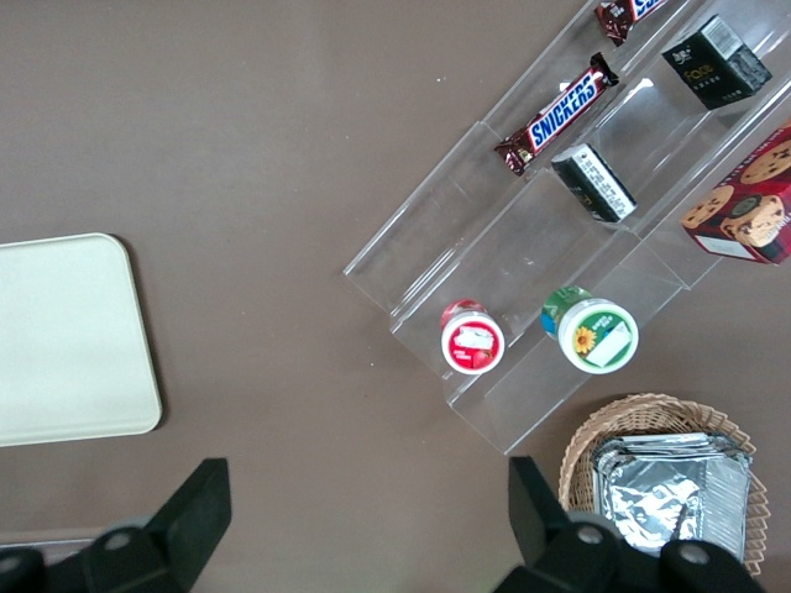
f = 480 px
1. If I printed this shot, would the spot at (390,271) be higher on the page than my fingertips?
Yes
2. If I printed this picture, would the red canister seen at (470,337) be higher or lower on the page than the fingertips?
Higher
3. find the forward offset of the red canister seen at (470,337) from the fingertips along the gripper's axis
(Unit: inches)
10.3 in
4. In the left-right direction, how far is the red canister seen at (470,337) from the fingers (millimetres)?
Right by 68 mm
